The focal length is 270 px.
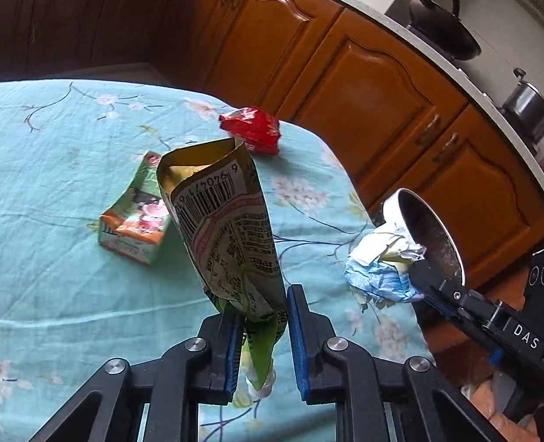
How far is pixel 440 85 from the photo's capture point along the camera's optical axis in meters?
0.570

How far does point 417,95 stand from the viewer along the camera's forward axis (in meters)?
0.623

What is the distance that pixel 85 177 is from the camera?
0.215 metres

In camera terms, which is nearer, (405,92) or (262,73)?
(405,92)

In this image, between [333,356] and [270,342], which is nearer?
[333,356]

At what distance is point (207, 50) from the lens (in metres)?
0.985

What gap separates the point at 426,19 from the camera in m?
0.626

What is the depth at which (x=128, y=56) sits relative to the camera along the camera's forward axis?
110.1 centimetres

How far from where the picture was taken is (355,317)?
0.271 metres

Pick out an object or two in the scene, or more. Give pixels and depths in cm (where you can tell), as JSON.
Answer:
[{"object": "red wrapper", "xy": [252, 130], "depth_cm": 32.9}, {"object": "floral tablecloth", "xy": [22, 196]}, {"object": "green juice carton", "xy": [136, 218], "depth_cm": 18.6}, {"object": "steel pot", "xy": [529, 105]}, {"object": "wok", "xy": [444, 30], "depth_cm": 60.9}]

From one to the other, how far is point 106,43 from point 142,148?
1234mm

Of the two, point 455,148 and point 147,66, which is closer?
point 455,148

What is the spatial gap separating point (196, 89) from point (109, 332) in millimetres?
1186

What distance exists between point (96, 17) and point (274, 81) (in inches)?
36.42

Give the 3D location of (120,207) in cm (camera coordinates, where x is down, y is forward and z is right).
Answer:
(-1.0, 18.3, -11.2)

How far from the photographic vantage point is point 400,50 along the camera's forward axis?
0.596 meters

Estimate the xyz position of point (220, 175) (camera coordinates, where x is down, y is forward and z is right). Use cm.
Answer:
(-1.2, 7.2, -1.4)

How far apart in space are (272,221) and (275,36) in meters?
0.810
